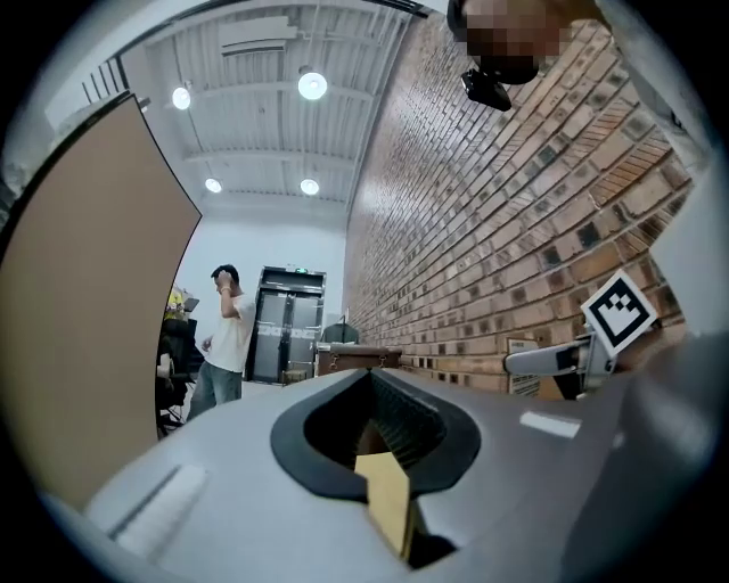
What depth does the camera see the point at (222, 259) at?
13.4 feet or so.

Report the point-to-point distance between the point at (375, 333) and the point at (322, 239).
About 14.1 feet, straight-line.

Tell me if the point at (424, 256) is nearer to the camera than 1.6 feet.
No.

How far is the point at (366, 174) away from the point at (424, 256)?
Close to 10.1 feet.

depth from camera for the point at (366, 174)
Roughly 10.1 feet.

